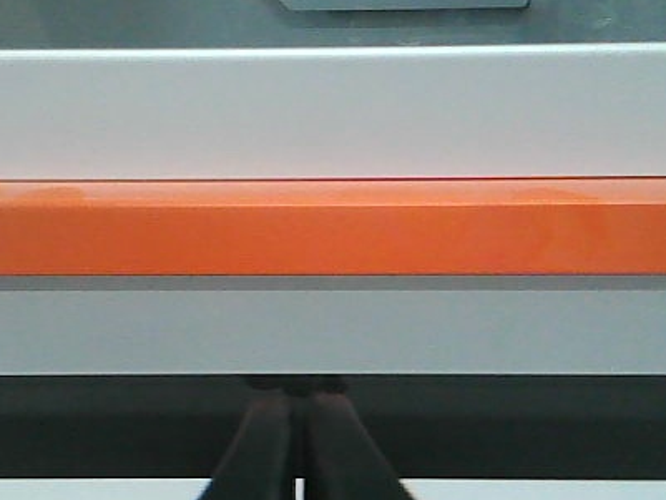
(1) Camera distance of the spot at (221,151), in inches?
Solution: About 9.4 in.
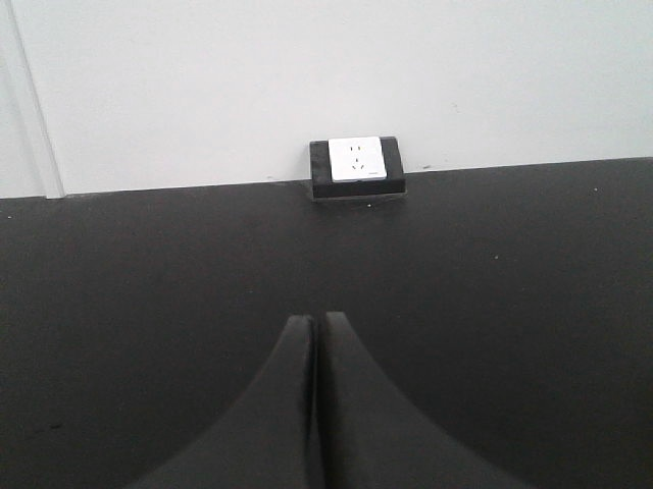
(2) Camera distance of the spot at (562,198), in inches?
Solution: About 29.8 in.
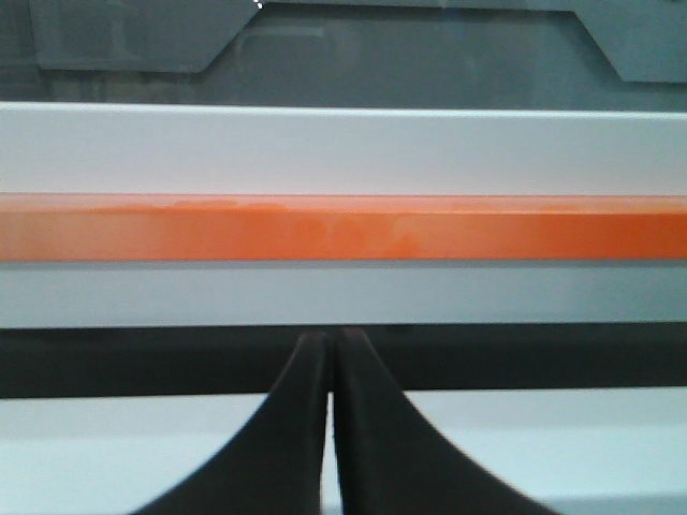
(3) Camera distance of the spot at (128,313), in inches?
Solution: About 9.6 in.
